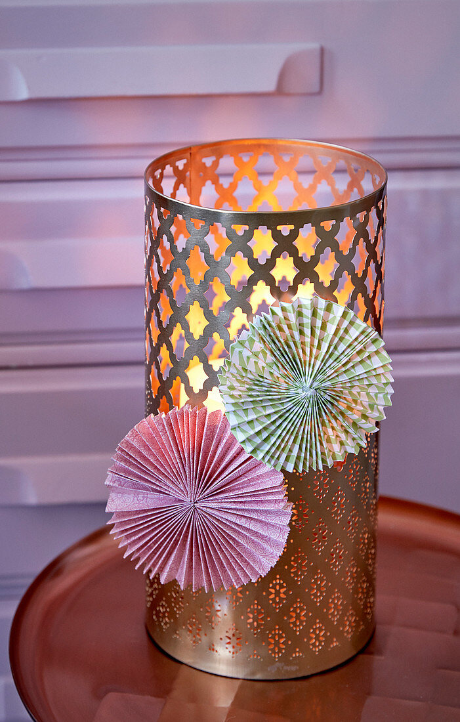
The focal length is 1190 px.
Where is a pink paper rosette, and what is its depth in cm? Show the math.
Position in the image: (196, 502)
Opposite edges: (126, 437), (268, 568)
Size in the image = √((268 − 126)² + (568 − 437)²) = 193 px
True size ≈ 9.9 cm
Distance = focal length × true size ÷ size in the image = 1190 × 9.9 ÷ 193 = 61.0 cm
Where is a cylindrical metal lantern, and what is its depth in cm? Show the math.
Position in the image: (192, 327)
Opposite edges: (253, 139), (282, 677)
Size in the image = √((282 − 253)² + (677 − 139)²) = 539 px
True size ≈ 28.5 cm
Distance = focal length × true size ÷ size in the image = 1190 × 28.5 ÷ 539 = 62.9 cm
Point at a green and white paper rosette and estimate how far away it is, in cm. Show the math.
Position in the image: (306, 384)
Opposite edges: (246, 450), (361, 322)
Size in the image = √((361 − 246)² + (450 − 322)²) = 172 px
True size ≈ 8.4 cm
Distance = focal length × true size ÷ size in the image = 1190 × 8.4 ÷ 172 = 58.1 cm
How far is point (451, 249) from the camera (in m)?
0.820
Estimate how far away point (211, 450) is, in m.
0.599
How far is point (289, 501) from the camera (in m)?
0.607
